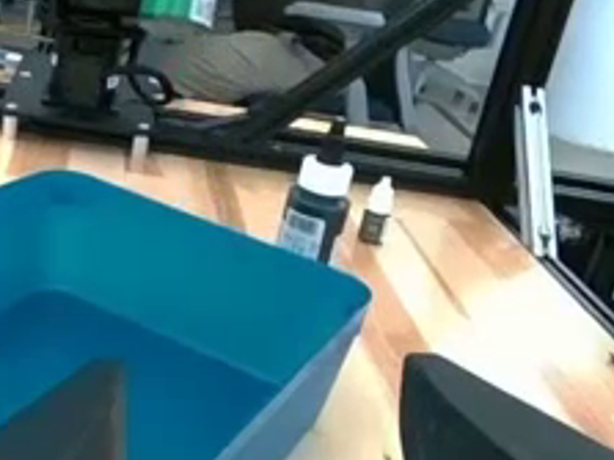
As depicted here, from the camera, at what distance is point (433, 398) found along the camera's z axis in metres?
0.095

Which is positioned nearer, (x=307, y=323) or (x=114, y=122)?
(x=307, y=323)

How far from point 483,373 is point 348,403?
10.4 cm

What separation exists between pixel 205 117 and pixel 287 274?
40.3cm

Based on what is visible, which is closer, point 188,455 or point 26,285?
point 188,455

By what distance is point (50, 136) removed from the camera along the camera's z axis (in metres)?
0.720

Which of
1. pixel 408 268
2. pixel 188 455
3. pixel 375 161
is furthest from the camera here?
pixel 375 161

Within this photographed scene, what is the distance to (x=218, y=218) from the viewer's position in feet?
2.116

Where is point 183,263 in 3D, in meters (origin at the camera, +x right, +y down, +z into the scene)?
(-0.064, 0.017, 0.450)

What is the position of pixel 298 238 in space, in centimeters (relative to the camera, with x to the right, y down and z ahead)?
(-0.6, 0.5, 49.3)

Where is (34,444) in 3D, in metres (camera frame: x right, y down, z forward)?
(-0.024, 0.019, 0.077)

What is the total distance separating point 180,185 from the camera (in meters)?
0.688

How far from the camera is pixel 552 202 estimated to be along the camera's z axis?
33.09 inches

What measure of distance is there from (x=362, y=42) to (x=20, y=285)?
0.403m

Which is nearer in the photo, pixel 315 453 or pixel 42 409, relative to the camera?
pixel 42 409

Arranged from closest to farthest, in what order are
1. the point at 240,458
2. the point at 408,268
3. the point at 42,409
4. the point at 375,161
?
1. the point at 42,409
2. the point at 240,458
3. the point at 408,268
4. the point at 375,161

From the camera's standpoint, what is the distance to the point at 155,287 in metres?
0.460

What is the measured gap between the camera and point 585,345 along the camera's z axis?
0.589m

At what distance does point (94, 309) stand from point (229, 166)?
0.303 meters

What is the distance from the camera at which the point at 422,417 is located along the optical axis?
97 millimetres

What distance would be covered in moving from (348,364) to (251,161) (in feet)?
1.045

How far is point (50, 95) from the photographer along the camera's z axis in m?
0.727

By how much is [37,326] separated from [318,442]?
153 millimetres
